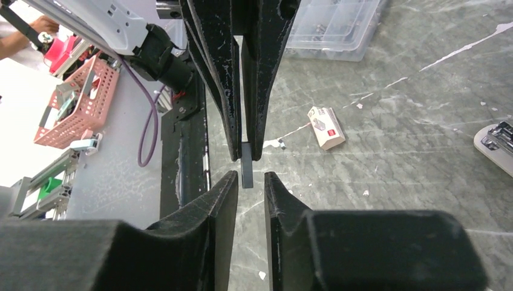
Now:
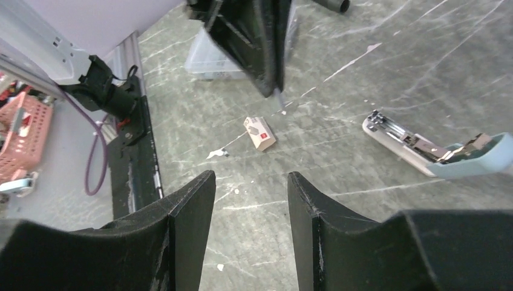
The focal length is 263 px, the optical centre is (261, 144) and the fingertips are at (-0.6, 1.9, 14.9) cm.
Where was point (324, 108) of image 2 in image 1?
[416, 106]
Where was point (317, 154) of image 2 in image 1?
[399, 166]
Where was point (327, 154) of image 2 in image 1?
[413, 168]
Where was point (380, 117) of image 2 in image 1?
[508, 132]
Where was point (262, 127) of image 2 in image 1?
[331, 122]
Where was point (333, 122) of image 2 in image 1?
[427, 127]
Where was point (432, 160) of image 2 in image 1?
out of view
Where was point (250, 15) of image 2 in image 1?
out of view
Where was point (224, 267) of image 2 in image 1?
[265, 276]
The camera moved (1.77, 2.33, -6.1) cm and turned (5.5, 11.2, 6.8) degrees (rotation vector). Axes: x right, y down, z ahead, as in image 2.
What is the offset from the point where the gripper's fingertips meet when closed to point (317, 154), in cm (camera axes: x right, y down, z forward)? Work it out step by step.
In image 1: (399, 166)
Lens distortion: small
Without the rotation = (399, 166) rotated by (-5.5, -11.2, -6.8) degrees = (343, 176)
Shift in x = 343 - 317 = 26 px
Pixels from centre = 343 - 261 = 82 px
Depth = (focal length * move right - pixels from centre * move ahead) / shift = (263 * 1.77 - 82 * (-6.1)) / 26 = (465.51 - (-500.2)) / 26 = 965.71 / 26 = 37.1 cm
Right of the camera = (x - centre x) * depth / focal length = (317 - 261) * 37.1 / 263 = 7.9 cm
Down from the camera = (y - centre y) * depth / focal length = (154 - 144) * 37.1 / 263 = 1.4 cm
Offset = (right, down, depth) - fingertips = (7.9, 1.4, 37.1) - (-0.6, 1.9, 14.9) = (8.5, -0.5, 22.2) cm
Between the fingers? no
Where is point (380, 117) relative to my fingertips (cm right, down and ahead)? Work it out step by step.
In image 1: (508, 132)
Lens distortion: small
Without the rotation = (508, 132) rotated by (-5.5, -11.2, -6.8) degrees = (423, 135)
Shift in x = 423 - 380 = 43 px
Pixels from centre = 423 - 261 = 162 px
Depth = (focal length * move right - pixels from centre * move ahead) / shift = (263 * 1.77 - 162 * (-6.1)) / 43 = (465.51 - (-988.2)) / 43 = 1453.71 / 43 = 33.8 cm
Right of the camera = (x - centre x) * depth / focal length = (380 - 261) * 33.8 / 263 = 15.3 cm
Down from the camera = (y - centre y) * depth / focal length = (117 - 144) * 33.8 / 263 = -3.5 cm
Offset = (right, down, depth) - fingertips = (15.3, -3.5, 33.8) - (-0.6, 1.9, 14.9) = (15.9, -5.4, 18.9) cm
Between the fingers? no
